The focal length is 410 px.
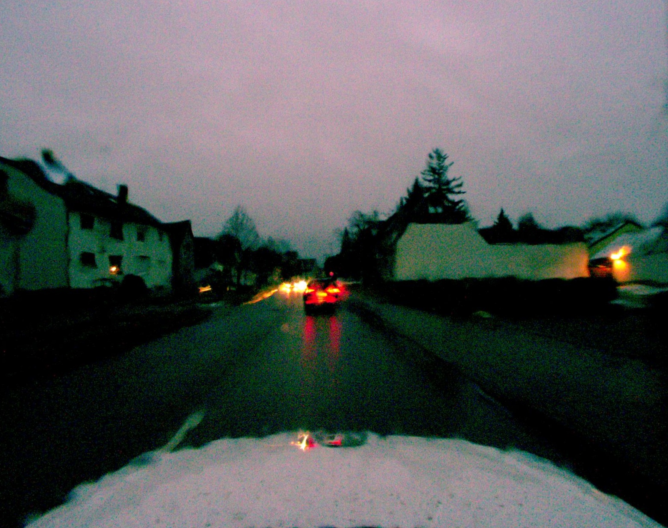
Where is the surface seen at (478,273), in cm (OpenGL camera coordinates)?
(1455, -99, -4204)

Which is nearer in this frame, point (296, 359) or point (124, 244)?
point (296, 359)

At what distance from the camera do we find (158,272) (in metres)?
40.9

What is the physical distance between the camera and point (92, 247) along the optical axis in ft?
102

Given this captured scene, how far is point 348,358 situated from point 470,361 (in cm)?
229

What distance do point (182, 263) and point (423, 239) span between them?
27.7 metres

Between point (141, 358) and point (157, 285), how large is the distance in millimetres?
34636

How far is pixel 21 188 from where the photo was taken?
92.6 feet

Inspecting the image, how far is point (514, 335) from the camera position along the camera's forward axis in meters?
9.56

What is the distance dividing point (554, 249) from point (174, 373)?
141 feet

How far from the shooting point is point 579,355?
7151mm

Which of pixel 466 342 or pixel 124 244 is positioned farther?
pixel 124 244

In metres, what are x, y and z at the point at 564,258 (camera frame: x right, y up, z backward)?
(23.05, 0.56, -41.78)

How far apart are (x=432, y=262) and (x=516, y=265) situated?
27.3 ft

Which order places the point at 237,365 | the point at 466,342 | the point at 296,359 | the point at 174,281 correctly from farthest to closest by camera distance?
the point at 174,281
the point at 466,342
the point at 296,359
the point at 237,365

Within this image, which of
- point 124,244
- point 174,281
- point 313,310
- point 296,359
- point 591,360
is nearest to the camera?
point 591,360

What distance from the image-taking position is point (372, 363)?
773cm

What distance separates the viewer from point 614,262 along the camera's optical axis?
41.9 m

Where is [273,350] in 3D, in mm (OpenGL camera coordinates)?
(-1320, -1875, -8962)

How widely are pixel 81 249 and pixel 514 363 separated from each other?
1236 inches

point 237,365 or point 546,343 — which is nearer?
point 237,365

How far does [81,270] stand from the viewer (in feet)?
97.0

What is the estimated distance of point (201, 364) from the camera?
308 inches
